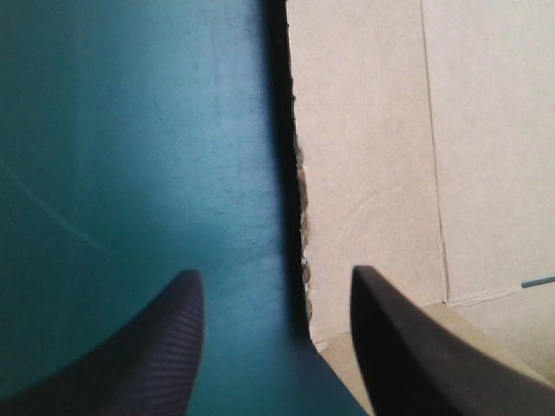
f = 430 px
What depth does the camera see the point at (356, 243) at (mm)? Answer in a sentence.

It's roughly 253mm from the lens.

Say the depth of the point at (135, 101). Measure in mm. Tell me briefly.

Around 223mm.

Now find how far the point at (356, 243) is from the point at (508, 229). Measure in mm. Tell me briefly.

Roughly 107mm in a straight line.

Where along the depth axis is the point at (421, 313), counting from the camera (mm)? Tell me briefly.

About 91mm from the camera.

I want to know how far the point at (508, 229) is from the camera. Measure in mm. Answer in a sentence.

I'd estimate 281mm.

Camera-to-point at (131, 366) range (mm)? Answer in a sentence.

The camera is 72mm from the point at (131, 366).

